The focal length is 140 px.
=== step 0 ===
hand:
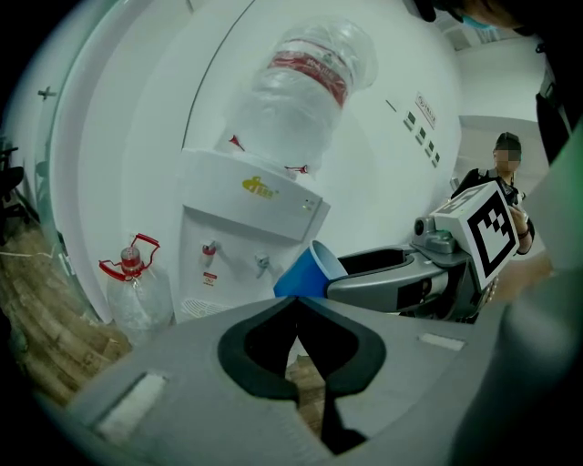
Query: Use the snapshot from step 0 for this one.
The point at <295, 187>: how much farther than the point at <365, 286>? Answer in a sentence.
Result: Taking the point at <365, 286> as the reference, the point at <295, 187> is farther away by 14.2 cm.
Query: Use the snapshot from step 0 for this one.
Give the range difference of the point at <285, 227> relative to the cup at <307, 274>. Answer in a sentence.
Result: The depth of the point at <285, 227> minus the depth of the cup at <307, 274> comes out to 13.2 cm.
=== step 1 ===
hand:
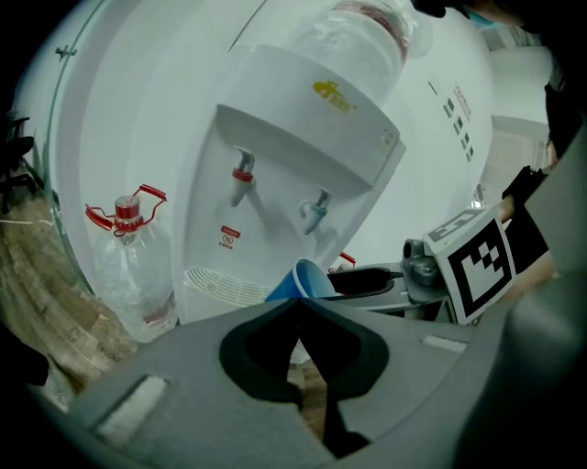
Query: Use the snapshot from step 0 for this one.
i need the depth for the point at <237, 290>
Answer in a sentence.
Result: The distance from the camera to the point at <237, 290> comes out to 34.3 cm.
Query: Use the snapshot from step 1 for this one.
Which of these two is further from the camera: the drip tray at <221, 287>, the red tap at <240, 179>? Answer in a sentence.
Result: For the drip tray at <221, 287> versus the red tap at <240, 179>, the deeper object is the drip tray.
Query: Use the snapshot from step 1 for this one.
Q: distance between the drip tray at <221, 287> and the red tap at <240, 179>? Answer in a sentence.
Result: The vector from the drip tray at <221, 287> to the red tap at <240, 179> has a length of 21.9 cm.
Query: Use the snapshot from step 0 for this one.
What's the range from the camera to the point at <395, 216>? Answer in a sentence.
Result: The image puts the point at <395, 216> at a depth of 70.5 cm.
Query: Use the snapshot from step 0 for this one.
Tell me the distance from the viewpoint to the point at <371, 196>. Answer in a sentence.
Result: The point at <371, 196> is at a depth of 60.7 cm.
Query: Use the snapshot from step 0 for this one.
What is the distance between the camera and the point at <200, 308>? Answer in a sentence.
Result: In camera coordinates, the point at <200, 308> has a depth of 31.2 cm.
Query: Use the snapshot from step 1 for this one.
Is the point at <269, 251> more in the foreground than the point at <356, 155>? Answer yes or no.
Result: No.
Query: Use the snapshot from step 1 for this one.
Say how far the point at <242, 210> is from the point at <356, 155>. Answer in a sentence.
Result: The point at <242, 210> and the point at <356, 155> are 18.8 cm apart.
